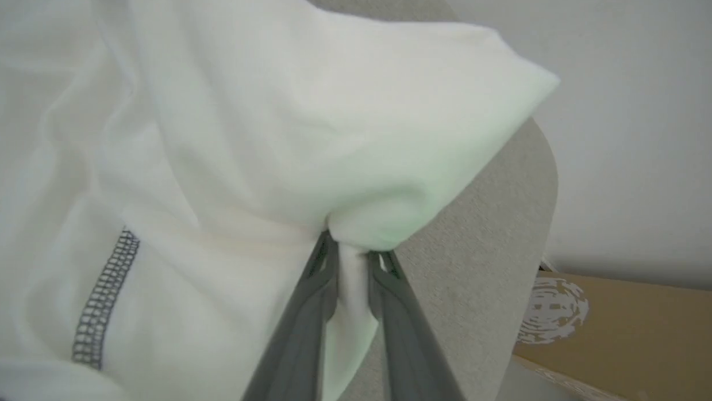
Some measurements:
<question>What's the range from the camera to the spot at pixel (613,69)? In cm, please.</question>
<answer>37.2</answer>
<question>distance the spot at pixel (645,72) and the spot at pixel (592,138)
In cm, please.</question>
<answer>12.0</answer>
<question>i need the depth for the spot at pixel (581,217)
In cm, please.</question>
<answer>59.0</answer>
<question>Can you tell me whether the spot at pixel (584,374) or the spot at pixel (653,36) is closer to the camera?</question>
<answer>spot at pixel (653,36)</answer>
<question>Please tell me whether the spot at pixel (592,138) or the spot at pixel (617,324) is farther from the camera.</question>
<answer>spot at pixel (617,324)</answer>
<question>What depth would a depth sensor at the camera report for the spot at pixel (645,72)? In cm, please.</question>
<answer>35.5</answer>
